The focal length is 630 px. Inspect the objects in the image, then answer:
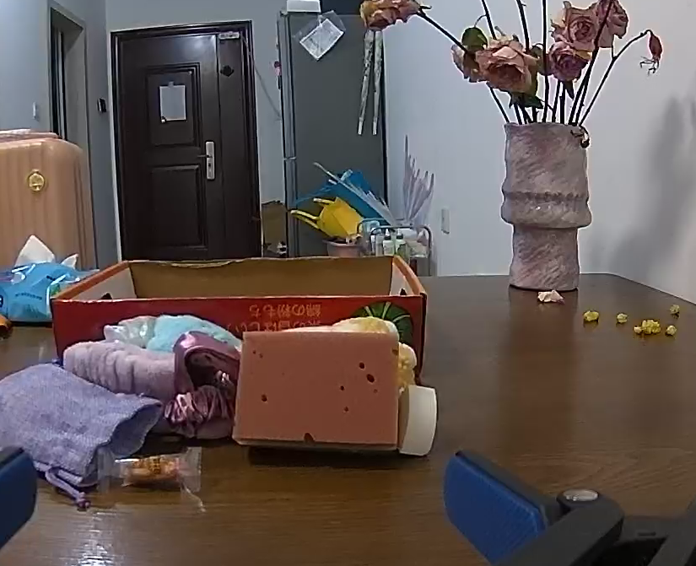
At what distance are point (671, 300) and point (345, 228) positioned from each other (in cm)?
225.5

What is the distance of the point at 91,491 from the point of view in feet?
1.068

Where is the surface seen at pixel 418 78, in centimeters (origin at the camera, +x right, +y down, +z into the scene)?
(31.6, -85.6, 253.6)

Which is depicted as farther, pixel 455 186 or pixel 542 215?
pixel 455 186

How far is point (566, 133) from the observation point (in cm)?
83.6

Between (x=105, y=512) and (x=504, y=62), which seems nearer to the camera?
(x=105, y=512)

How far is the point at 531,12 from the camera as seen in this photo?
1.343 m

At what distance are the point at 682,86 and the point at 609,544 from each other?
3.032 feet

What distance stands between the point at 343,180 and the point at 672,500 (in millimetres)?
2797

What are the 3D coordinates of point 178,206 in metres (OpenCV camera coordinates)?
(-1.394, -0.644, 5.047)

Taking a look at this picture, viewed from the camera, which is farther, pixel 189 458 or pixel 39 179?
pixel 39 179

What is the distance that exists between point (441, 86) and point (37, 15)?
2.543m

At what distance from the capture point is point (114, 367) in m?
0.403

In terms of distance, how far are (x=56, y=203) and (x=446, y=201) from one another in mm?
1671

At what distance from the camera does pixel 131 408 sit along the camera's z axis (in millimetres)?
367

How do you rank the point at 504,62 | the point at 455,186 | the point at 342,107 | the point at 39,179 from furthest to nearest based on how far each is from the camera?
the point at 342,107 > the point at 455,186 > the point at 39,179 > the point at 504,62

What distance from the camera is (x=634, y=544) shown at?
0.081m

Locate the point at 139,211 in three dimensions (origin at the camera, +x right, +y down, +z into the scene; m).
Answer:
(-1.723, -0.609, 5.009)

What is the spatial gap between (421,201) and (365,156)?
89.0 cm

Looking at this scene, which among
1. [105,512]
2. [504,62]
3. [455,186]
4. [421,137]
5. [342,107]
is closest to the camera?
[105,512]

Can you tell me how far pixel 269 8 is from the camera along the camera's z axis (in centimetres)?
483.3

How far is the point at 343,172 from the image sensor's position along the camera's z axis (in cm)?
343.9

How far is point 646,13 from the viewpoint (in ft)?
2.838
